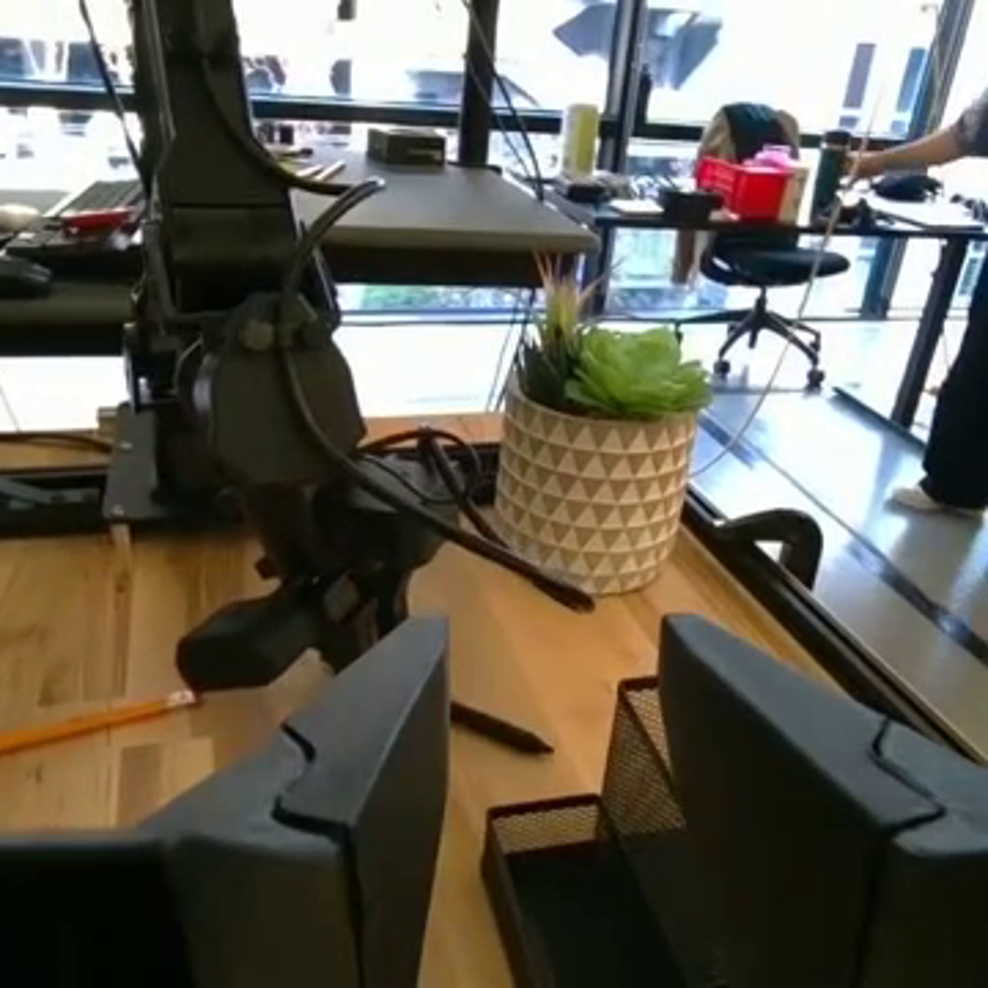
What's the approach-axis offset to the pencil near [23, 739] from the fingertips?
[1] 14.2cm
[2] 26.9cm
=> [2]
What planar nudge makes the fingers point straight at the pencil near [23, 739]?
[1] 23.7cm to the right and 21.0cm up
[2] 23.7cm to the right and 21.0cm down
[3] 23.7cm to the left and 21.0cm up
[4] 23.7cm to the left and 21.0cm down
=> [4]
